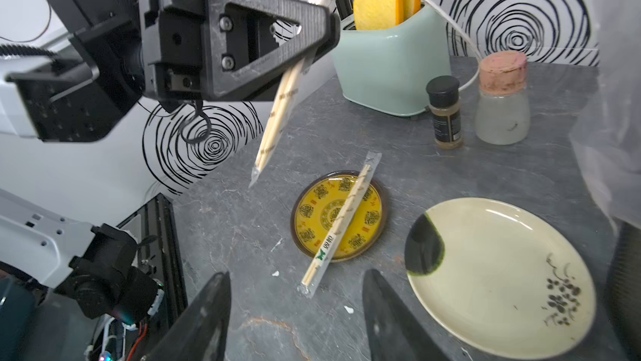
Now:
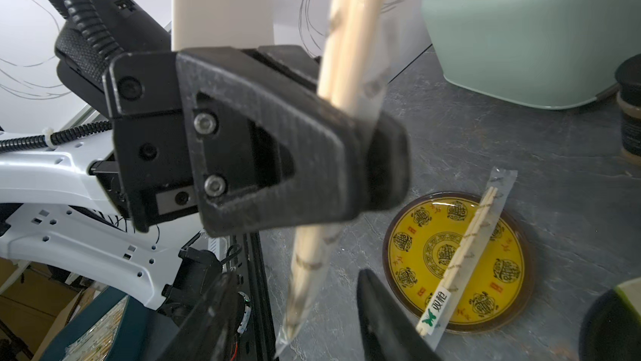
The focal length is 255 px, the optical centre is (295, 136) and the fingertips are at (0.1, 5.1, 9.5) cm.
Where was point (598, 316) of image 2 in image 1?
[413, 230]
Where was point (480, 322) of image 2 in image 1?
[353, 252]
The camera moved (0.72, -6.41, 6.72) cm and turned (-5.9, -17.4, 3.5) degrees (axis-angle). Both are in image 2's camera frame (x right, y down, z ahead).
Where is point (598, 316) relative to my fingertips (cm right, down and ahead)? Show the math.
In image 1: (413, 230)
Lens distortion: small
Without the rotation = (413, 230) rotated by (5.9, 17.4, -3.5) degrees = (526, 207)
Shift in y = 207 - 316 = -109 px
Pixels from centre = 207 - 136 = 71 px
Depth = (focal length × move down - pixels from centre × move ahead) / shift = (255 × (-6.41) - 71 × 6.72) / (-109) = (-1634.55 - 477.12) / (-109) = -2111.67 / (-109) = 19.4 cm
Right of the camera ≈ 23.1 cm
Down from the camera ≈ 12.7 cm
Offset = (right, down, depth) - fingertips = (23.1, 12.7, 19.4) - (0.1, 5.1, 9.5) = (23.0, 7.6, 9.9) cm
Would closing now pinch that exact spot? no
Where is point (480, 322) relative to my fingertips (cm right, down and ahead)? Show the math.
In image 1: (353, 252)
Lens distortion: small
Without the rotation = (353, 252) rotated by (5.9, 17.4, -3.5) degrees = (446, 228)
Shift in y = 228 - 322 = -94 px
Pixels from centre = 228 - 136 = 92 px
Depth = (focal length × move down - pixels from centre × move ahead) / shift = (255 × (-6.41) - 92 × 6.72) / (-94) = (-1634.55 - 618.24) / (-94) = -2252.79 / (-94) = 24.0 cm
Right of the camera ≈ 17.5 cm
Down from the camera ≈ 16.3 cm
Offset = (right, down, depth) - fingertips = (17.5, 16.3, 24.0) - (0.1, 5.1, 9.5) = (17.4, 11.2, 14.5) cm
Would closing now pinch that exact spot? no
